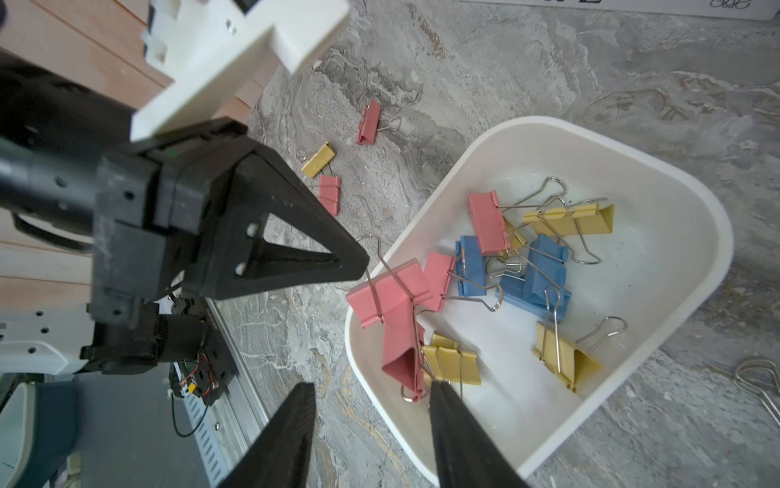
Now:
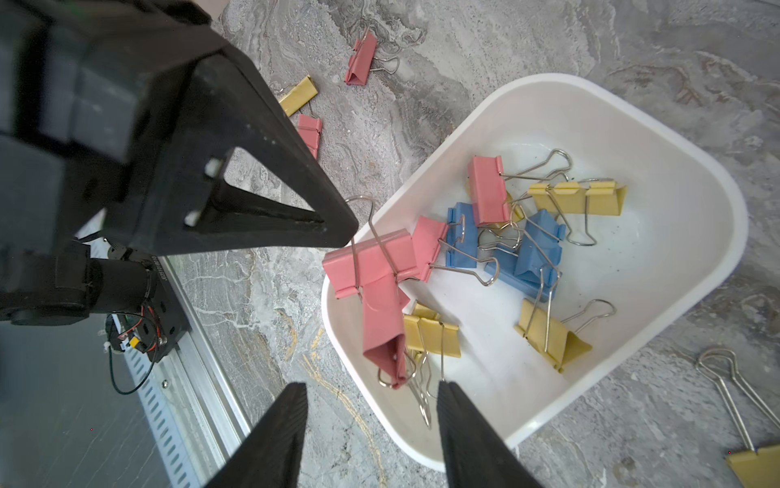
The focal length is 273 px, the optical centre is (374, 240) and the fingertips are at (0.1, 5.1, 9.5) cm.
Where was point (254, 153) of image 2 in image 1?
[279, 215]
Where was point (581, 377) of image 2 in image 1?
[589, 395]
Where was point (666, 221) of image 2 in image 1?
[665, 233]
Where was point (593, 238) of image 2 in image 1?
[596, 256]
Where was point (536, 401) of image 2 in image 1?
[553, 424]
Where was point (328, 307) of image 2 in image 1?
[351, 335]
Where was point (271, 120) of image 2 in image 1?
[290, 189]
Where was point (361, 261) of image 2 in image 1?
[378, 291]
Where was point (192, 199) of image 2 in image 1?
[240, 254]
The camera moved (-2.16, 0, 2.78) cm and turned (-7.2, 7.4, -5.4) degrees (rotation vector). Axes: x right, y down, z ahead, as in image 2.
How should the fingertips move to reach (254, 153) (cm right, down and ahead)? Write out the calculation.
Match in image 1: (279, 215)
Lens distortion: small, but non-square pixels can throw off triangulation
Estimated depth: about 8.6 cm
Right of the camera = (x - centre x) * depth / focal length = (254 - 374) * 8.6 / 273 = -3.8 cm
Down from the camera = (y - centre y) * depth / focal length = (153 - 240) * 8.6 / 273 = -2.7 cm
From the fingertips = (right, down, depth) - fingertips = (-3.8, -2.7, 8.6) - (0.1, 5.1, 9.5) = (-3.9, -7.8, -0.9) cm
Between the fingers? no
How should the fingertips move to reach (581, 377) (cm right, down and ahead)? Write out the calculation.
Match in image 1: (589, 395)
Lens distortion: small
Corrected for the turn = (589, 395) rotated by (7.2, -7.4, 5.4) degrees = (515, 357)
Shift in x = 515 - 581 = -66 px
Pixels from centre = 515 - 374 = 141 px
Depth = (focal length * move right - pixels from centre * move ahead) / shift = (273 * (-2.16) - 141 * 2.78) / (-66) = (-589.68 - 391.98) / (-66) = -981.66 / (-66) = 14.9 cm
Right of the camera: about 11.4 cm
Down from the camera: about 7.0 cm
From the fingertips = (right, down, depth) - fingertips = (11.4, 7.0, 14.9) - (0.1, 5.1, 9.5) = (11.3, 1.9, 5.4) cm
Between the fingers? no
